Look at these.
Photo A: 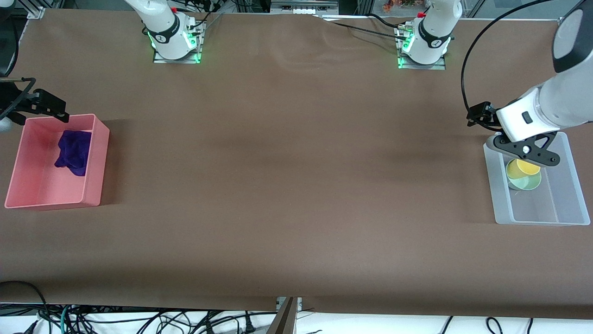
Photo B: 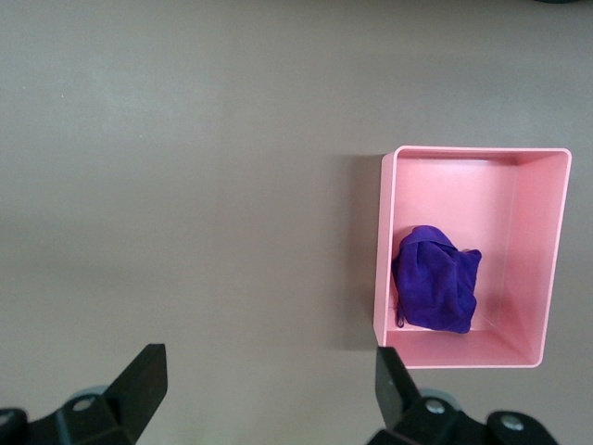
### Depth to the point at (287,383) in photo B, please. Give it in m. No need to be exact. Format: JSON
{"estimate_m": 0.64}

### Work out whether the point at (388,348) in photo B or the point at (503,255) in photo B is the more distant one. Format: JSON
{"estimate": "point at (503,255) in photo B"}

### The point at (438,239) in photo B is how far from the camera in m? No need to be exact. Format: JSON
{"estimate_m": 0.57}

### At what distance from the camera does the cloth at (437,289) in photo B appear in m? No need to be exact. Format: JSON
{"estimate_m": 0.57}

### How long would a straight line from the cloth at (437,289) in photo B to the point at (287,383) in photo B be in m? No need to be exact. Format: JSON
{"estimate_m": 0.31}

